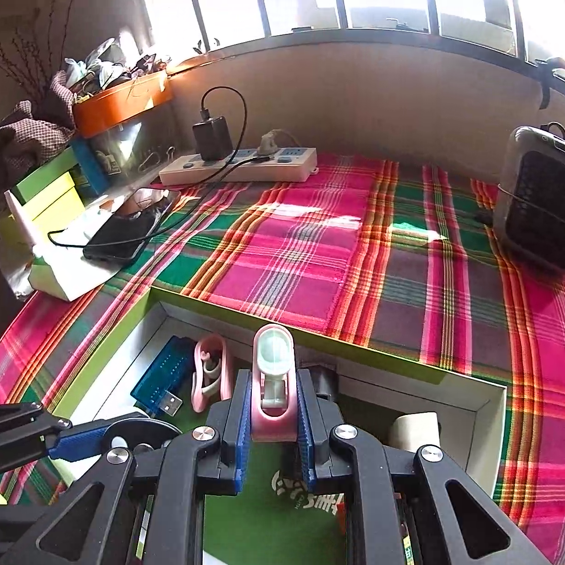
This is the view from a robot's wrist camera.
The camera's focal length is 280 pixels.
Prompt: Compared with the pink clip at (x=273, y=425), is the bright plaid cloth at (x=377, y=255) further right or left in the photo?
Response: Right

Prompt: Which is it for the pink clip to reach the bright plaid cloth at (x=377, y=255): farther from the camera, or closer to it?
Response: Farther

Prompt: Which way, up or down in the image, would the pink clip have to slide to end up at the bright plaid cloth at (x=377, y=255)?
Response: Up

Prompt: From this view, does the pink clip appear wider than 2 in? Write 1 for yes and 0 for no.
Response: 0

